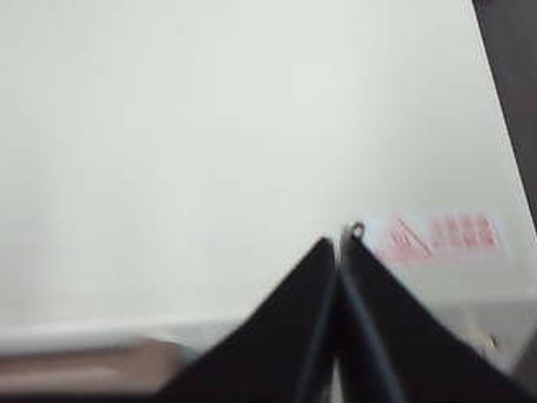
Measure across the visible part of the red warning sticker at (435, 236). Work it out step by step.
Physical size ≈ 2.0 cm
Edge pixels: (433, 210), (437, 259)
Size in the image = √((437 - 433)² + (259 - 210)²) = 49 px
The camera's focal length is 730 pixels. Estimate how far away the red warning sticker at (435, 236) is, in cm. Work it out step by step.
Distance = focal length × physical size / size in the image = 730 × 2.0 / 49 = 29.8 cm
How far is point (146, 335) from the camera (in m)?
0.26
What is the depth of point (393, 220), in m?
0.29
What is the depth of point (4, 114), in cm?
31.1
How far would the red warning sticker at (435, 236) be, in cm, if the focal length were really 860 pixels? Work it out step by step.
Distance = focal length × physical size / size in the image = 860 × 2.0 / 49 = 35.1 cm
